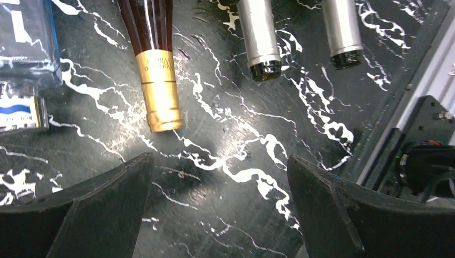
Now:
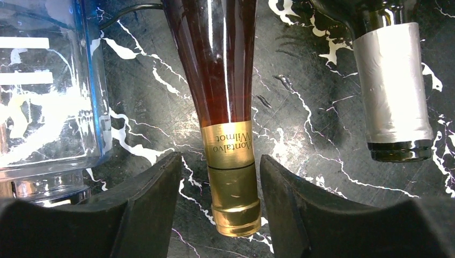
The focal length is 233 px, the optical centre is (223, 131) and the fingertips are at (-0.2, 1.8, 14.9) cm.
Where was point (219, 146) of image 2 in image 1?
[149, 66]
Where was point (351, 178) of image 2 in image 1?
[249, 109]
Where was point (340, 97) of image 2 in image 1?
[238, 52]
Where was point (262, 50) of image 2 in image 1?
[182, 16]
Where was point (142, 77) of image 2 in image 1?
[85, 30]
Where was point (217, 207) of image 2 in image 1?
[149, 112]
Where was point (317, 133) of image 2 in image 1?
[224, 77]
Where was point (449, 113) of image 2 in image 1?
[307, 66]
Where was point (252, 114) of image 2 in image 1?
[174, 53]
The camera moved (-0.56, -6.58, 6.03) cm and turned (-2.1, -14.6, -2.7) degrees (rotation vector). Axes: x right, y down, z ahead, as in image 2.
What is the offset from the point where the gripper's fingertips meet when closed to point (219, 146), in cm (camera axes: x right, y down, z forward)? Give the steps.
Match in image 1: (149, 66)
Lens distortion: small
Without the rotation = (149, 66) rotated by (2.1, 14.6, 2.7) degrees = (213, 58)
Parallax in y = 58 − 146 = -88 px
Pixels from centre = 58 − 131 = -73 px
Depth = (focal length × move down − pixels from centre × move ahead) ÷ parallax = (233 × (-6.58) − (-73) × 6.03) ÷ (-88) = (-1533.14 − (-440.19)) ÷ (-88) = -1092.95 ÷ (-88) = 12.4 cm
Right of the camera = (x − centre x) × depth ÷ focal length = (219 − 223) × 12.4 ÷ 233 = -0.2 cm
Down from the camera = (y − centre y) × depth ÷ focal length = (146 − 131) × 12.4 ÷ 233 = 0.8 cm
Offset = (right, down, depth) − fingertips = (-0.2, 0.8, 12.4) − (-0.2, 1.8, 14.9) = (0.0, -1.0, -2.5) cm
Would closing now pinch that exact spot? no
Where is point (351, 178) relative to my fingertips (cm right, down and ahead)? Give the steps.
Match in image 1: (249, 109)
Lens distortion: small
Without the rotation = (249, 109) rotated by (2.1, 14.6, 2.7) degrees = (314, 101)
Parallax in y = 101 − 178 = -77 px
Pixels from centre = 101 − 131 = -30 px
Depth = (focal length × move down − pixels from centre × move ahead) ÷ parallax = (233 × (-6.58) − (-30) × 6.03) ÷ (-77) = (-1533.14 − (-180.9)) ÷ (-77) = -1352.24 ÷ (-77) = 17.6 cm
Right of the camera = (x − centre x) × depth ÷ focal length = (351 − 223) × 17.6 ÷ 233 = 9.7 cm
Down from the camera = (y − centre y) × depth ÷ focal length = (178 − 131) × 17.6 ÷ 233 = 3.6 cm
Offset = (right, down, depth) − fingertips = (9.7, 3.6, 17.6) − (-0.2, 1.8, 14.9) = (9.9, 1.8, 2.7) cm
Would closing now pinch that exact spot? no
